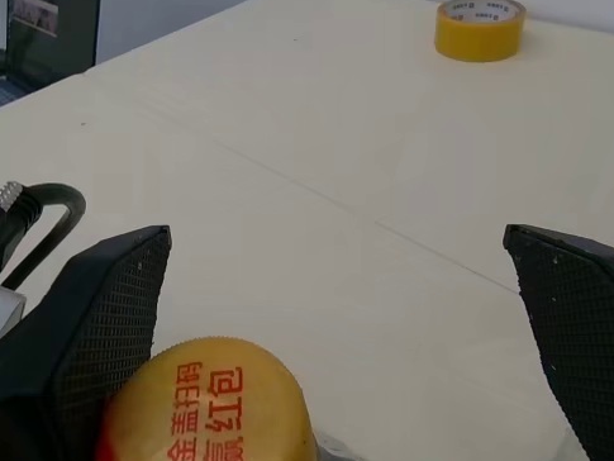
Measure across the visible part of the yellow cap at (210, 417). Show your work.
Real size ≈ 2.8 cm
Edges: (104, 417), (309, 417)
Size in the image = 309 - 104 = 205 px
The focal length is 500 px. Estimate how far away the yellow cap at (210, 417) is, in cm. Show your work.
Distance = focal length × real size / size in the image = 500 × 2.8 / 205 = 6.8 cm
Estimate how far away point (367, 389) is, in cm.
24.8
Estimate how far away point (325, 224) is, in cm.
34.3
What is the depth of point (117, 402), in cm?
6.9
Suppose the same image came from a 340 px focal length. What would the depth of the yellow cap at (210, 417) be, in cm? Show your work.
Distance = focal length × real size / size in the image = 340 × 2.8 / 205 = 4.6 cm
